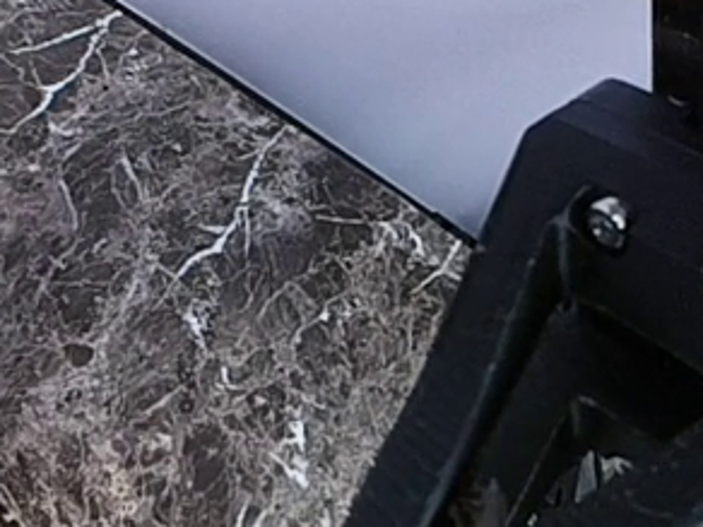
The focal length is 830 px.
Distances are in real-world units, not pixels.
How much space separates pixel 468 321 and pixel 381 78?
60.9 cm

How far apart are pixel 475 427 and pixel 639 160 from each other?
4.2 cm

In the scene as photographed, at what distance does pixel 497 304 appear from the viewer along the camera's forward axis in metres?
0.11

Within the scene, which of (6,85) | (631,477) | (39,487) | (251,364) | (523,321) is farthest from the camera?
(6,85)

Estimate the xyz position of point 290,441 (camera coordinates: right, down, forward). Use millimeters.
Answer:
(-37, 102, 472)

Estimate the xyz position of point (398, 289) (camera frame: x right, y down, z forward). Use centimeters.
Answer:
(3.4, 1.9, 59.9)

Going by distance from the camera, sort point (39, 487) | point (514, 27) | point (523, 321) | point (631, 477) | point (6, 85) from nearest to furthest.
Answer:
point (631, 477) < point (523, 321) < point (39, 487) < point (6, 85) < point (514, 27)

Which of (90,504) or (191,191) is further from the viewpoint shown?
(191,191)

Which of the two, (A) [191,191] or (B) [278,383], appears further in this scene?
(A) [191,191]

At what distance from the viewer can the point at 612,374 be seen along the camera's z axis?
118mm

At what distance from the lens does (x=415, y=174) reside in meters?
0.74

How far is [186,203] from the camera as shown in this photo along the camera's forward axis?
21.85 inches

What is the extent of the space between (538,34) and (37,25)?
0.39 meters

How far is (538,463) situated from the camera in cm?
12.1

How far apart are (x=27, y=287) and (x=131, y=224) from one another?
0.288 ft

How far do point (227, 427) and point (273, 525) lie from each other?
0.205 ft

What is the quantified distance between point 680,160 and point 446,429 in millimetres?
48

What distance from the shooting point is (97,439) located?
1.367 ft

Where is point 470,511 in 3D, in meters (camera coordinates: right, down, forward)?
(0.015, 0.032, 0.104)

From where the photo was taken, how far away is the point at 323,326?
0.54m

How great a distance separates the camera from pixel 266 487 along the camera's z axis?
44.4cm

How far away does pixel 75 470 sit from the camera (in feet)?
1.31

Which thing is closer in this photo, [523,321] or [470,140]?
[523,321]
